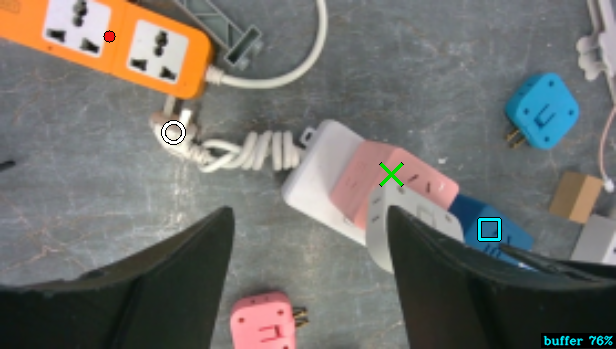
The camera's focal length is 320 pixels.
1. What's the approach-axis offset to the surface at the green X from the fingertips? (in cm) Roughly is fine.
5 cm
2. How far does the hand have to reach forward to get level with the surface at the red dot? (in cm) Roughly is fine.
12 cm
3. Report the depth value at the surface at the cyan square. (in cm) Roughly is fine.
23 cm
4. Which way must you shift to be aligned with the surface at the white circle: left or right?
Left
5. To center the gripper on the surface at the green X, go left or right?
Right
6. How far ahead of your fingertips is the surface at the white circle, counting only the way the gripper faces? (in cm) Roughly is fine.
9 cm
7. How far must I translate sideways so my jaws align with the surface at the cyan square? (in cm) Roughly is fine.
Right 13 cm
